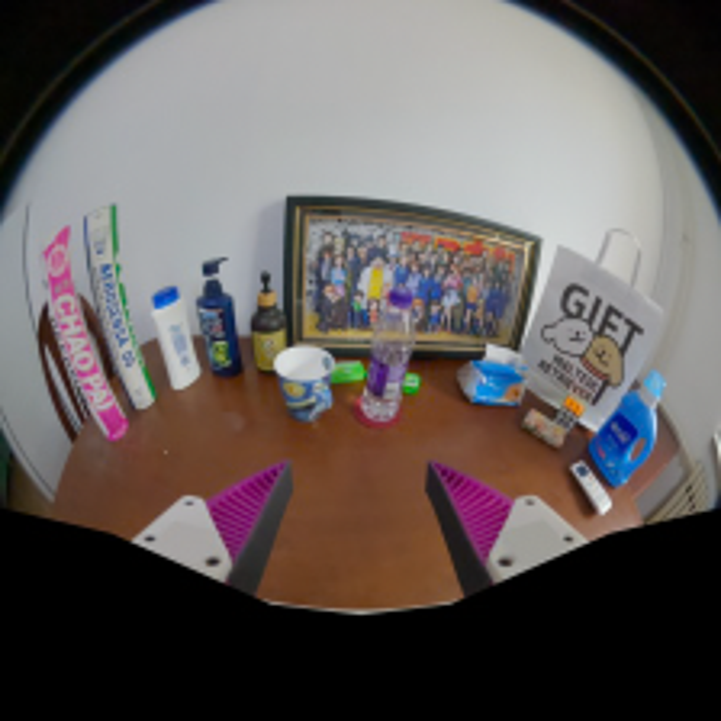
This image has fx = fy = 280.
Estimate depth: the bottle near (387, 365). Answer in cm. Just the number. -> 41
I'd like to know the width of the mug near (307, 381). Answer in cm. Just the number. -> 8
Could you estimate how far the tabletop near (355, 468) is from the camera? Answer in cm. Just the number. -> 40
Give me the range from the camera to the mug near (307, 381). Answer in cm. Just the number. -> 39
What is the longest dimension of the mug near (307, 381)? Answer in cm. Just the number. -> 12
